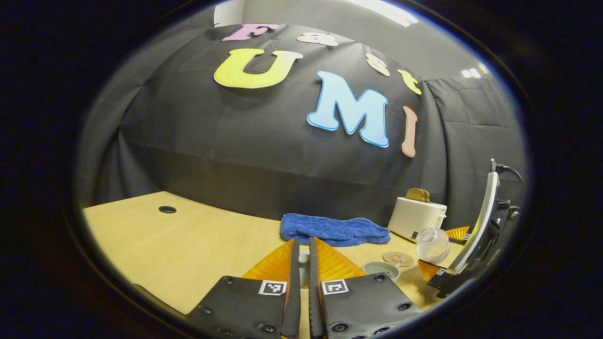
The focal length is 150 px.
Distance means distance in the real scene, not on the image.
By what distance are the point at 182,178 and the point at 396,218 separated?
2.844ft

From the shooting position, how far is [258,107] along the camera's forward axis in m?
0.469

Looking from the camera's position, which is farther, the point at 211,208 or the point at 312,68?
the point at 312,68

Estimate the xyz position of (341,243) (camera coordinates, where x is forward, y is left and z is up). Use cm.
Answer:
(36.3, -11.0, -21.4)

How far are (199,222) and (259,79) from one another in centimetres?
57.8

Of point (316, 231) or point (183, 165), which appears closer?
point (316, 231)

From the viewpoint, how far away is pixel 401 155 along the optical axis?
0.616m

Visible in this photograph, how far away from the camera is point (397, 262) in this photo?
0.251 meters

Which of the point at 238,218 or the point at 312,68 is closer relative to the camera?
the point at 238,218

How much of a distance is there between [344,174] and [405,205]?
0.302m

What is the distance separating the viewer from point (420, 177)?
653mm

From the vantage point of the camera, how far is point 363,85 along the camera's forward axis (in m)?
0.576

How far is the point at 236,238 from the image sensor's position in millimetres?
296

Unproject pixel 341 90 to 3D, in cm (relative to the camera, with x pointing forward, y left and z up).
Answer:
(54.3, -17.4, 41.5)

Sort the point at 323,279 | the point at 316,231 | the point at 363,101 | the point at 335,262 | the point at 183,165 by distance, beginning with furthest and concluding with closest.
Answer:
the point at 363,101 > the point at 183,165 > the point at 316,231 > the point at 335,262 > the point at 323,279

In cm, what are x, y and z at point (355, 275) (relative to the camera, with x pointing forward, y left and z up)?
(6.6, -3.2, -6.8)

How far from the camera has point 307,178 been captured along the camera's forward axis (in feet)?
1.678

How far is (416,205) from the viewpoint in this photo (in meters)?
0.431

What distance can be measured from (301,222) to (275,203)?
0.376 feet

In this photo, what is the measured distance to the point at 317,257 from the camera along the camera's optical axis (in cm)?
9.3

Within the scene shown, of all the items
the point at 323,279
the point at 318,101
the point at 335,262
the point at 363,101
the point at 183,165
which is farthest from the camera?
the point at 363,101

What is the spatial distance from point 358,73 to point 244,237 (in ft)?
3.024

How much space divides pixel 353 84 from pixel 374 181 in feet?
1.698
